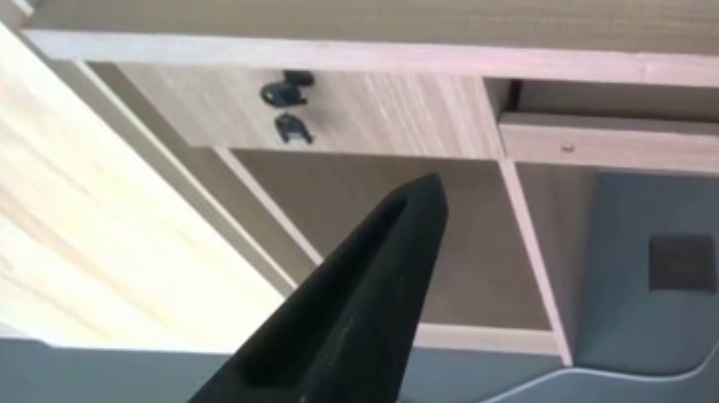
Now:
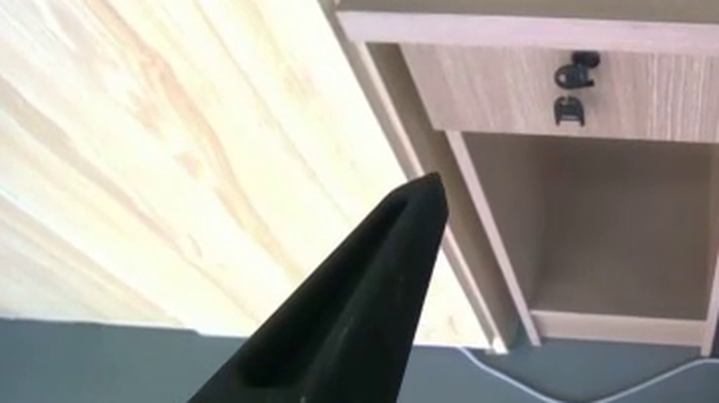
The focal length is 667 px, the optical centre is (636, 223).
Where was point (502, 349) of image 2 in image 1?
hidden
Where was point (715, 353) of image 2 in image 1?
[577, 363]
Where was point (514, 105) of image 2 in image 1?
[254, 122]
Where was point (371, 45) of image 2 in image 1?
[91, 63]
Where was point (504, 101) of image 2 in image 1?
[242, 118]
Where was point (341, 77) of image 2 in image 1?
[62, 95]
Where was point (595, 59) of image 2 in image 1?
[308, 77]
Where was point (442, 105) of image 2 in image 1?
[185, 122]
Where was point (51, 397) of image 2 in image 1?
out of view
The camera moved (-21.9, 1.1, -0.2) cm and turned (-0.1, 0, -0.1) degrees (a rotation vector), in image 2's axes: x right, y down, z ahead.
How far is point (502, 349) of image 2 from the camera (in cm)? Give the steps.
In image 1: hidden, so can't triangulate
Estimated depth ≈ 104.6 cm
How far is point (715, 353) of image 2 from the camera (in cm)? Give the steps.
In image 1: (577, 363)
Lens distortion: small
With the camera's turn undone = (577, 363) rotated by (0.1, 0, 0.1) degrees = (577, 362)
Shift in x = 577 − 715 = -138 px
Pixels from centre = 577 − 636 = -59 px
Depth = (focal length × move right − pixels from centre × move ahead) ÷ shift = (667 × (-21.9) − (-59) × (-0.2)) ÷ (-138) = (-14607.3 − 11.8) ÷ (-138) = -14619.1 ÷ (-138) = 105.9 cm
